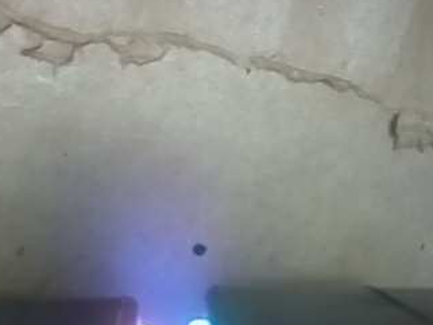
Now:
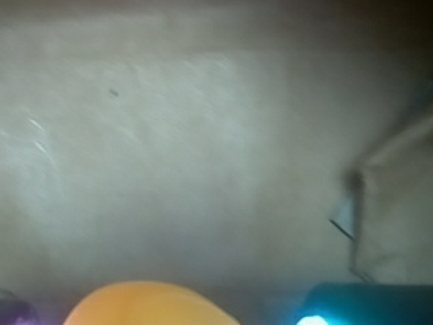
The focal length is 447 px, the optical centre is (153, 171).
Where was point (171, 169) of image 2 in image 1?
out of view
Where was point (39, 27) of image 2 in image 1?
out of view
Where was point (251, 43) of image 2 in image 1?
out of view
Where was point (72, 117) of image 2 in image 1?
out of view
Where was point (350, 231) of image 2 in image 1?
out of view
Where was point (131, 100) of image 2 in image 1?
out of view
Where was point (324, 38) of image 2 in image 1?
out of view
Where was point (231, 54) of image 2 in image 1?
out of view
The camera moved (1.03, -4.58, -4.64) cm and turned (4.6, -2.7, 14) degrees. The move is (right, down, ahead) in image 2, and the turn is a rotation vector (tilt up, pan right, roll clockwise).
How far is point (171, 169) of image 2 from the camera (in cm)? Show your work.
Match in image 1: out of view, so can't triangulate
Depth ≈ 11.6 cm
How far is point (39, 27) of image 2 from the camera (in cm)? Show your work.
Match in image 1: out of view, so can't triangulate
Depth ≈ 11.5 cm
